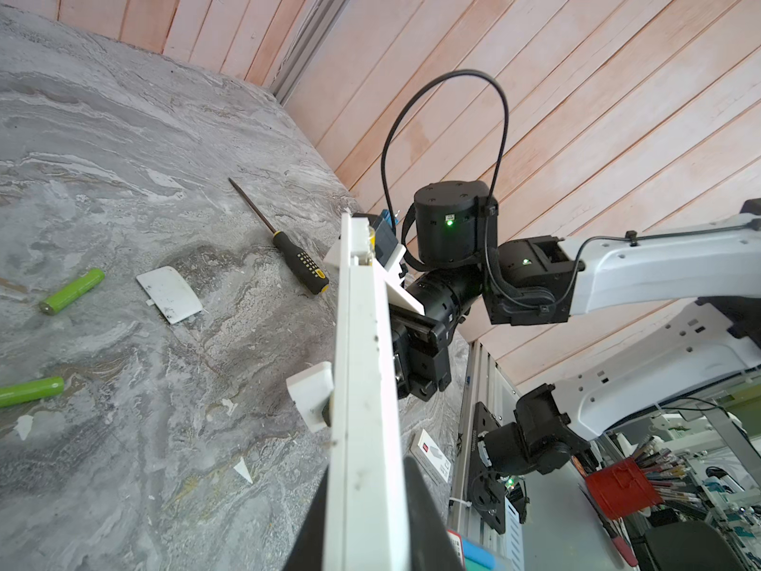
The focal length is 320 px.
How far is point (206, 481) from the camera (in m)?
0.23
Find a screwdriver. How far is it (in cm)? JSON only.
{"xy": [298, 260], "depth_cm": 41.0}
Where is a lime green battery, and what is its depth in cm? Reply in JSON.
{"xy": [54, 304], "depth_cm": 21.2}
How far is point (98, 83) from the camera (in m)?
0.36
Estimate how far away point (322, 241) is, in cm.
51.7
